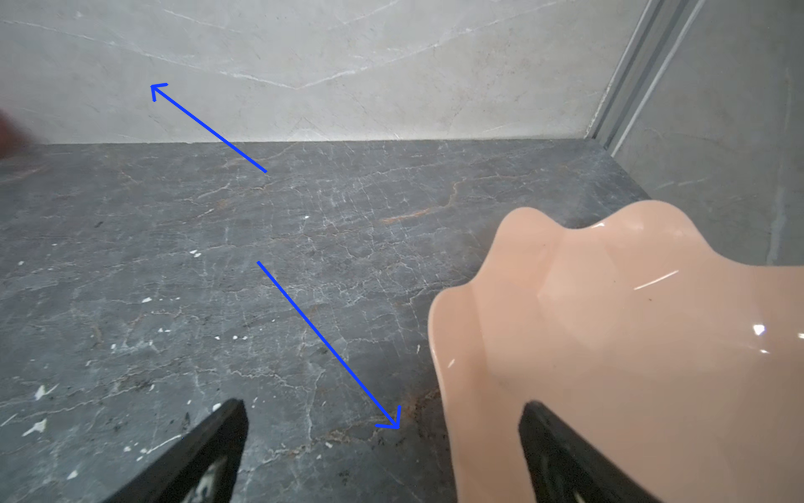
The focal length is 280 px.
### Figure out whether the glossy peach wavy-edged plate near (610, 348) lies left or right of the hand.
Right.

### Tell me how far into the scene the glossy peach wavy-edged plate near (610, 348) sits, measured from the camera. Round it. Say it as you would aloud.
Nineteen centimetres.

